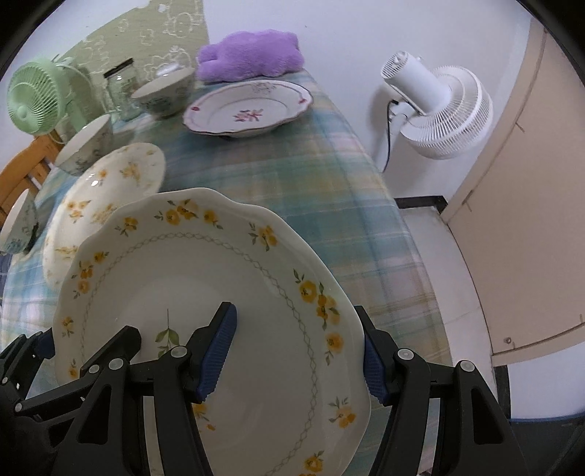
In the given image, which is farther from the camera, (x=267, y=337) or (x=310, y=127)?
(x=310, y=127)

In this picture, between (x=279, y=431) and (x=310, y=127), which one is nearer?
(x=279, y=431)

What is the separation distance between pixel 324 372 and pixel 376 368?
1.20 inches

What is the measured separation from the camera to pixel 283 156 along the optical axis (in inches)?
9.09

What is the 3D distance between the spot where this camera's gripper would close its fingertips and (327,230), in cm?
8.2

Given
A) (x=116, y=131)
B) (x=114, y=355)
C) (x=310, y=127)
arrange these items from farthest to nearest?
(x=116, y=131) → (x=310, y=127) → (x=114, y=355)

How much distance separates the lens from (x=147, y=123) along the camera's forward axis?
0.31 metres

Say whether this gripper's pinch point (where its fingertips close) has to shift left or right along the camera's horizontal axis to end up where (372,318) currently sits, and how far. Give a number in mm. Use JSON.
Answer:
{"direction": "right", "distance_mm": 57}

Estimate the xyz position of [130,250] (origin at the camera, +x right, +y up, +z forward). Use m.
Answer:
(-0.108, 0.000, 0.124)

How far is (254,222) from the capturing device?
11.3 centimetres

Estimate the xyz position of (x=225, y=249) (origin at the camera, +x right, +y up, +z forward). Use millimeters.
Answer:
(-37, 1, 124)

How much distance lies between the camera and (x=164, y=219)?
0.12 m

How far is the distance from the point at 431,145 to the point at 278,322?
503 millimetres

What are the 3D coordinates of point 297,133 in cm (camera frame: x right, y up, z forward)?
(0.9, 14.6, 25.4)

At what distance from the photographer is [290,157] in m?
0.23

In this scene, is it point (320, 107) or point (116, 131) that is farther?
point (116, 131)

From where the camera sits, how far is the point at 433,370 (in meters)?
0.07

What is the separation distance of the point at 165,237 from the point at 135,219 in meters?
0.03

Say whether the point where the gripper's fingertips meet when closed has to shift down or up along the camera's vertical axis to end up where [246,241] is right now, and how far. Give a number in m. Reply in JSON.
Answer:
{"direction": "up", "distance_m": 0.042}

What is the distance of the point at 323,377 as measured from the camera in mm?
95

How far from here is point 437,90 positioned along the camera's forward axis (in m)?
0.32

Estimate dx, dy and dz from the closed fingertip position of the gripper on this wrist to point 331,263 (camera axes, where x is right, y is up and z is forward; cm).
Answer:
(3.0, 2.7, 4.1)

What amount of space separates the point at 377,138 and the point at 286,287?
2.484 ft

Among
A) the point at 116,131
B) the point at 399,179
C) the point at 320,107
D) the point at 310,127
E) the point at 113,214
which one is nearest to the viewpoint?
the point at 113,214

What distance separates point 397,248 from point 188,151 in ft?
0.87

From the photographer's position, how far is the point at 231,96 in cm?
28.9

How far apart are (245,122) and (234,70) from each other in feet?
0.71
